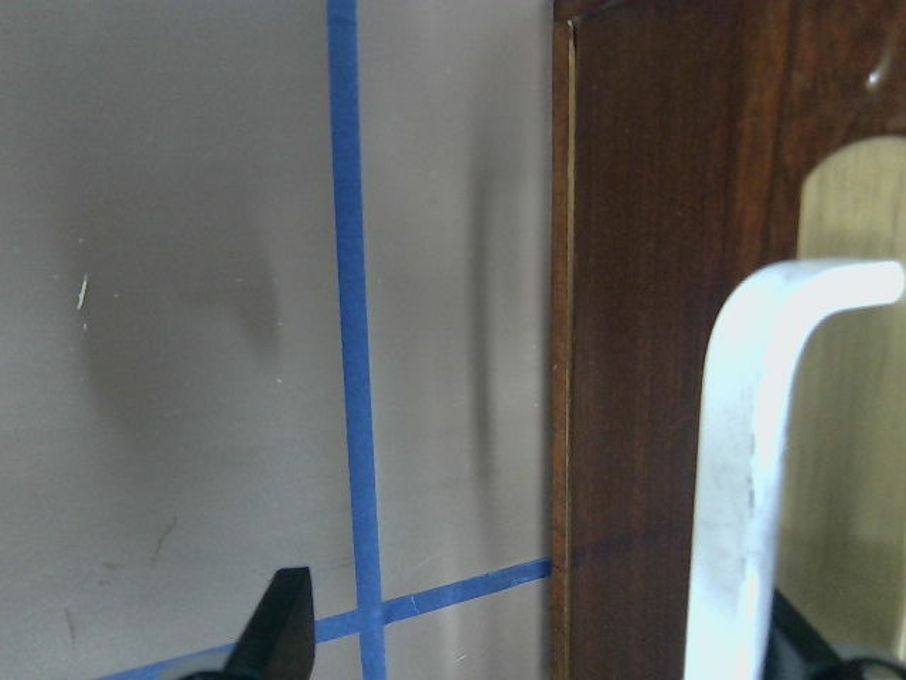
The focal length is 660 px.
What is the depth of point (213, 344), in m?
0.220
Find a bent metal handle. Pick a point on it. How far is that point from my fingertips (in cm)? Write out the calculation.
Where the fingertips would meet: pixel (507, 578), depth ≈ 16.0 cm
Bent metal handle: pixel (766, 322), depth ≈ 13.0 cm
Ahead = object depth − fingertip depth = 13.0 − 16.0 = -3.0 cm
Right of the fingertips ≈ 4.9 cm
Down from the fingertips ≈ -6.1 cm
Straight-line distance = √(ahead² + right² + down²) = √((-3.0)² + 4.9² + (-6.1)²) = 8.4 cm
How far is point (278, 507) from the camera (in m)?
0.239
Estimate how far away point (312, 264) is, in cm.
22.9
